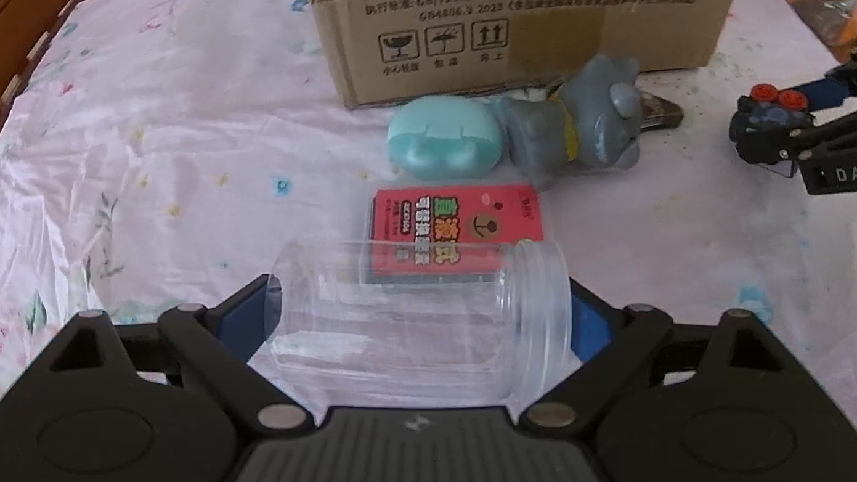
(1) In the picture, would the open cardboard box near (657, 4) be moved right or left to get to the teal case near (443, 143)?
a. right
b. left
Solution: b
(2) Which horizontal direction in the frame leads the open cardboard box near (657, 4) to the red card pack?
a. left
b. right
Solution: a
(3) which way does the grey figurine need to move to get to the teal case near (443, 143)? left or right?
a. left
b. right
Solution: a
(4) In terms of width, is the teal case near (443, 143) smaller than 2 centimeters?
a. No
b. Yes
Solution: a
(5) Moving the grey figurine toward the red card pack: up or down, as seen in the picture?
a. down
b. up
Solution: a
